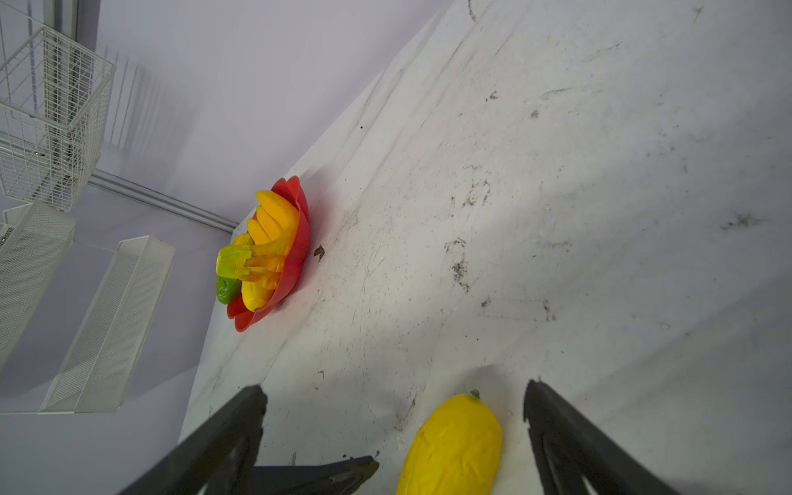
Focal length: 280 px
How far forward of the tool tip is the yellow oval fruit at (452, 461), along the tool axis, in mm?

21 mm along the approach axis.

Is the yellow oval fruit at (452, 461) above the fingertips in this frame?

No.

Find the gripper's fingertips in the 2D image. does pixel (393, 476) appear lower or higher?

In the 2D image, pixel (393, 476) appears lower than the gripper's fingertips.

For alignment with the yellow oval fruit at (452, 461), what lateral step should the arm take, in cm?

Approximately 3.4 cm right.

